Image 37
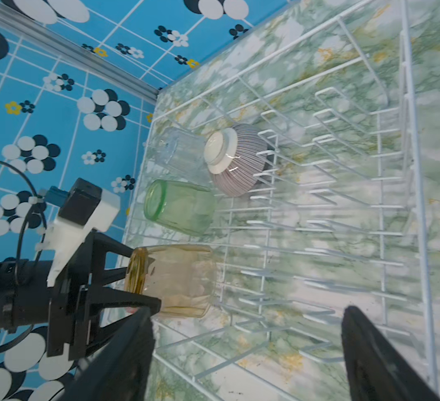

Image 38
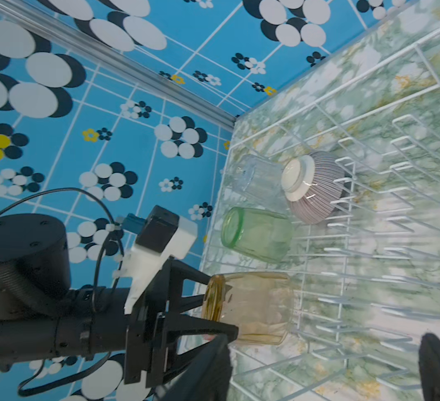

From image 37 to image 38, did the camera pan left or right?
left
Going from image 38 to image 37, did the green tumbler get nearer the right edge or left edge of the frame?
left edge
